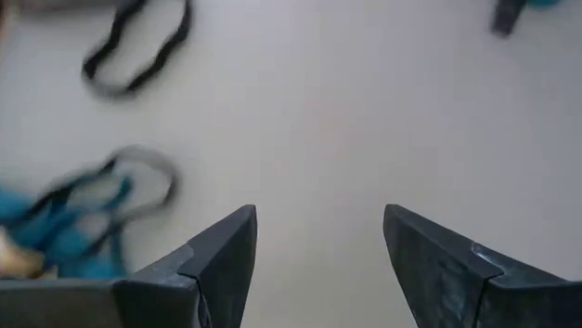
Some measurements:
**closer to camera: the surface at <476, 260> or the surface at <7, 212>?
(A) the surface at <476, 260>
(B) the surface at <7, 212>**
A

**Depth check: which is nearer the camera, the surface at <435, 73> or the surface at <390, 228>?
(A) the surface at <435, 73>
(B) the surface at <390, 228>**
B

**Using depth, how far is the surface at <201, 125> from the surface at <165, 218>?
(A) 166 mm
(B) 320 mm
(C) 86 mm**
C

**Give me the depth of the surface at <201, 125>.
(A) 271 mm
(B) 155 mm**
A

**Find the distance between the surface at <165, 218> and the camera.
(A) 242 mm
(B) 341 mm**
A

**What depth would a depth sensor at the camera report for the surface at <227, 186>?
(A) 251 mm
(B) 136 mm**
A

